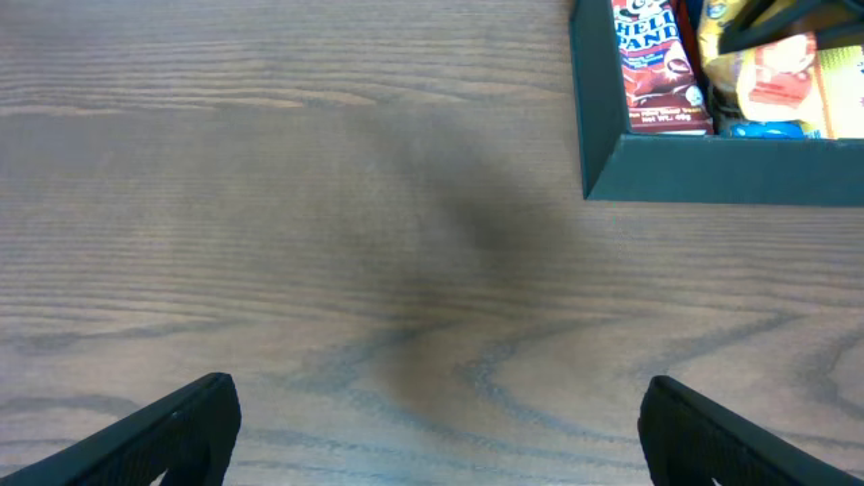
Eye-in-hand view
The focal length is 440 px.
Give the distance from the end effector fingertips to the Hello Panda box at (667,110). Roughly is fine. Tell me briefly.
About 270 millimeters from the Hello Panda box at (667,110).
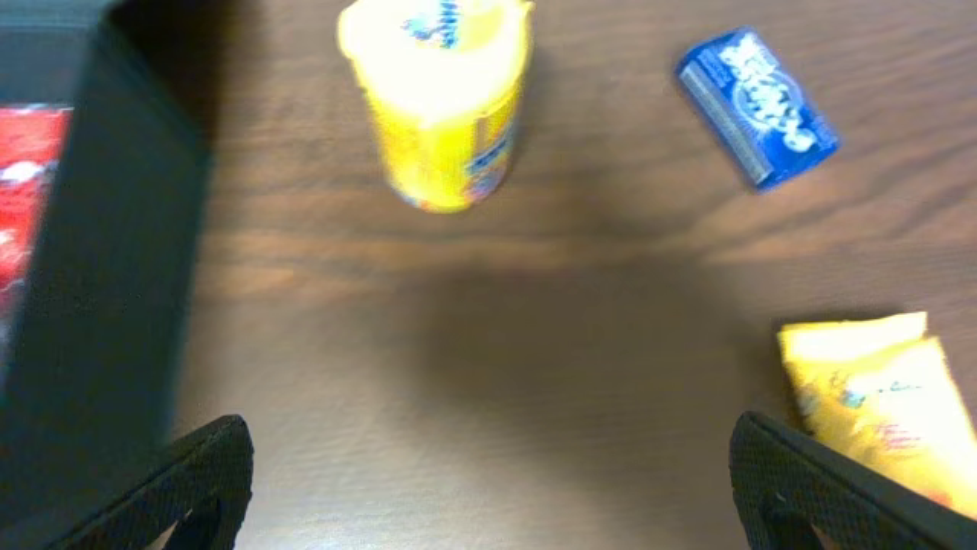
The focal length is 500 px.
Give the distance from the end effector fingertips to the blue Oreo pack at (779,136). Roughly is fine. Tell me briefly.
About 213 millimeters from the blue Oreo pack at (779,136).
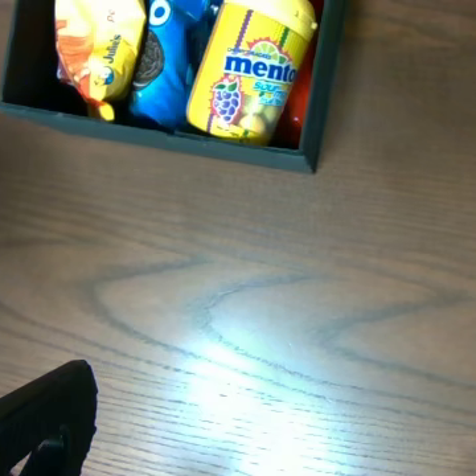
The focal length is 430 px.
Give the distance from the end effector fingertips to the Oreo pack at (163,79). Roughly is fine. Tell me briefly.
About 231 millimeters from the Oreo pack at (163,79).
